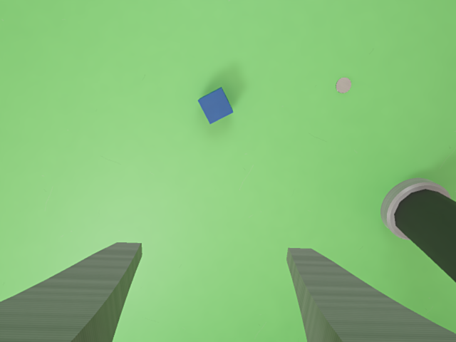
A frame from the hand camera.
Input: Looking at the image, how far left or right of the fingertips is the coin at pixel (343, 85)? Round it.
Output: Right by 6 inches.
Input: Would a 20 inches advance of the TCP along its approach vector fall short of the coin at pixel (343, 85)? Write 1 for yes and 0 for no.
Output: 0
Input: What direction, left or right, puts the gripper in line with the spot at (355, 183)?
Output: Right.
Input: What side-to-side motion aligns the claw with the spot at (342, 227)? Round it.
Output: Right by 7 inches.
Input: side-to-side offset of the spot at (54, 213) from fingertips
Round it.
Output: Left by 9 inches.
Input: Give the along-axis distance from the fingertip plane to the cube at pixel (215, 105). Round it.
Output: 10 inches.
